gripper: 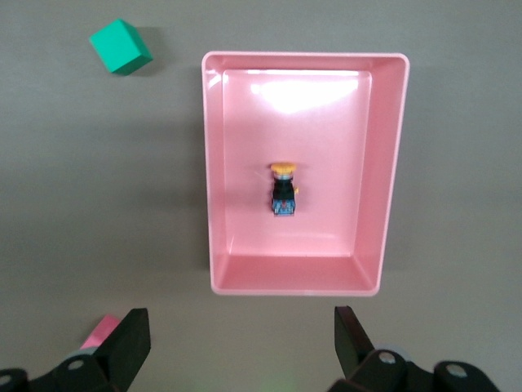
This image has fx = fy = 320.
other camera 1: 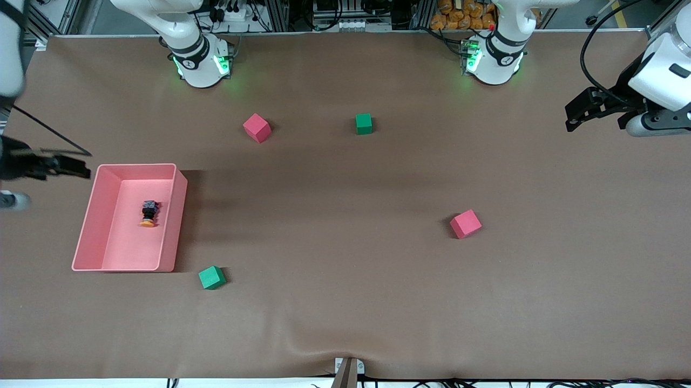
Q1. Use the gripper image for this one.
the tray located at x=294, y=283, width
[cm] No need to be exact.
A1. 24 centimetres

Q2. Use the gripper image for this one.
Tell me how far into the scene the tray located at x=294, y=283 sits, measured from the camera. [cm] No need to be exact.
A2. 48 centimetres

